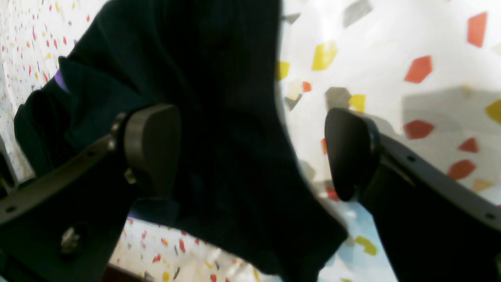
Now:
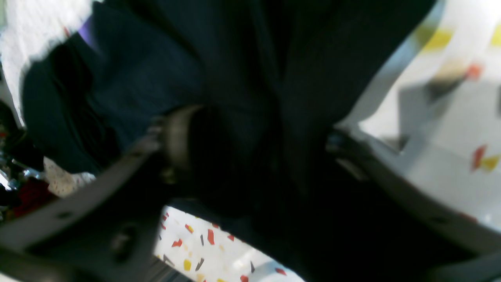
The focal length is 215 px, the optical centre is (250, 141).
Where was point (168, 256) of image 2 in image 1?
[149, 272]
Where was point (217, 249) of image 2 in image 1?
[188, 255]
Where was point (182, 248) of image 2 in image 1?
[161, 262]
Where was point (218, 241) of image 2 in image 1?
[188, 247]
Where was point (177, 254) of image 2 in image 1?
[157, 269]
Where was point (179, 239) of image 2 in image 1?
[158, 254]
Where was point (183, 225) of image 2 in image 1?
[159, 240]
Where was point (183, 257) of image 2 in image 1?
[162, 270]
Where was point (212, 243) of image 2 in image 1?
[183, 251]
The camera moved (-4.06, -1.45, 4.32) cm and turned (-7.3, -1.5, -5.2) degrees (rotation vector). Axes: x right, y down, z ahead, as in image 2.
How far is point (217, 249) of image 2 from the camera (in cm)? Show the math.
Same point in image 1: (188, 255)
Lens distortion: small
Without the rotation = (188, 255) rotated by (7.3, 1.5, 5.2) degrees = (189, 216)
Disparity in y = 216 - 249 = -33 px
Pixels from centre = 216 - 141 = 75 px
Depth = (focal length × move down - pixels from centre × move ahead) / disparity = (215 × (-1.45) - 75 × 4.32) / (-33) = (-311.75 - 324) / (-33) = -635.75 / (-33) = 19.3 cm
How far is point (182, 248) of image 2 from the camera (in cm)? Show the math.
Same point in image 1: (161, 262)
Lens distortion: small
Without the rotation = (161, 262) rotated by (7.3, 1.5, 5.2) degrees = (164, 220)
Disparity in y = 220 - 248 = -28 px
Pixels from centre = 220 - 141 = 79 px
Depth = (focal length × move down - pixels from centre × move ahead) / disparity = (215 × (-1.45) - 79 × 4.32) / (-28) = (-311.75 - 341.28) / (-28) = -653.03 / (-28) = 23.3 cm
